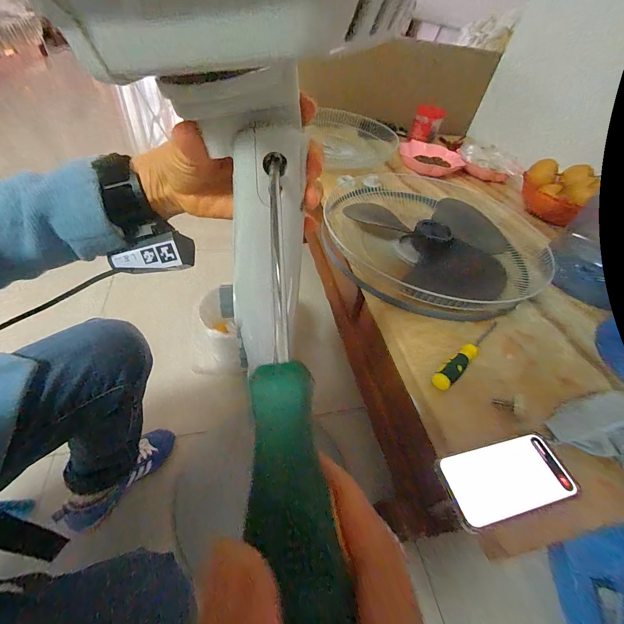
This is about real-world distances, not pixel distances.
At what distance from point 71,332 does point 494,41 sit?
6.306 ft

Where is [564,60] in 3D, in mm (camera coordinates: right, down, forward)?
(1200, -1198, 1443)

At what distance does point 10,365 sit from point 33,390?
4.2cm

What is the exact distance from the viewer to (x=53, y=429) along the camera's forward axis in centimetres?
40.3

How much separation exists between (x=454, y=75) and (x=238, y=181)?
166.4 centimetres

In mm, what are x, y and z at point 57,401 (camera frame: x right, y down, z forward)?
(-328, 115, 391)

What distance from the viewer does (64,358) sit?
39.3cm

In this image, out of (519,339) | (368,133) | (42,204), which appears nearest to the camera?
(42,204)

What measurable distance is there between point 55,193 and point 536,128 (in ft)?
6.996

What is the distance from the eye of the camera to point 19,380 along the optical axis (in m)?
0.370

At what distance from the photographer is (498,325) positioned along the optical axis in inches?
20.44

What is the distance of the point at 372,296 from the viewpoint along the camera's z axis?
542 millimetres

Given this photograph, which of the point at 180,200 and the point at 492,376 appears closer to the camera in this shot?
the point at 180,200

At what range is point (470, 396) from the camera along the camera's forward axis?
1.362 ft

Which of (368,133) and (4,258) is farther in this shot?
(368,133)

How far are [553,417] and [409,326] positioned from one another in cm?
22.0

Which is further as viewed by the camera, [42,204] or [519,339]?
[519,339]

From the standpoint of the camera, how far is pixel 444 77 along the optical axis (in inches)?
53.99

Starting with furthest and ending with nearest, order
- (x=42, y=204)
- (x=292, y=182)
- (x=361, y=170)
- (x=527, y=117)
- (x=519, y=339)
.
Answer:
1. (x=527, y=117)
2. (x=361, y=170)
3. (x=519, y=339)
4. (x=42, y=204)
5. (x=292, y=182)

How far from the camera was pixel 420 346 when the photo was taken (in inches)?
18.47

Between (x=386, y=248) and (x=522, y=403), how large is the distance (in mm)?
374

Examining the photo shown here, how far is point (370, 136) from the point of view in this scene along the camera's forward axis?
112.2 cm

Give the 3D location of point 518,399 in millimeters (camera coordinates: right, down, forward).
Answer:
(285, 121, 418)
